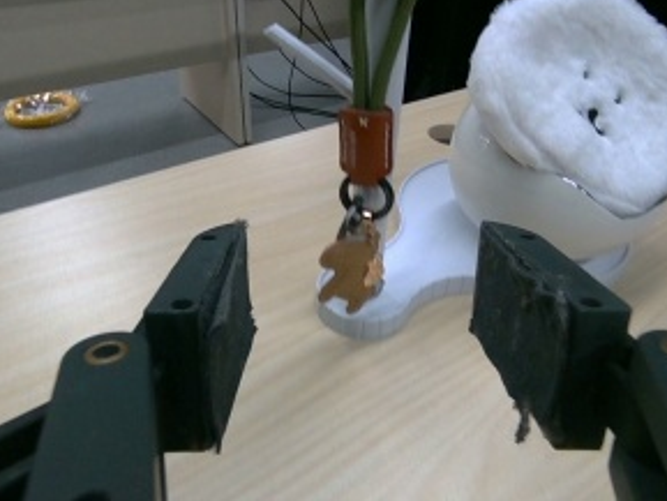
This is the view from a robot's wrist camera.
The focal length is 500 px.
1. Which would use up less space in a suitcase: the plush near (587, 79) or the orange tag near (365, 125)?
the orange tag
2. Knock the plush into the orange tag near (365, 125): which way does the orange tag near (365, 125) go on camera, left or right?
left
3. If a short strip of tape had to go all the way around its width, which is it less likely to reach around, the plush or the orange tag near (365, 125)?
the plush
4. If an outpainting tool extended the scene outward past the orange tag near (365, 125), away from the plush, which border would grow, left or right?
left
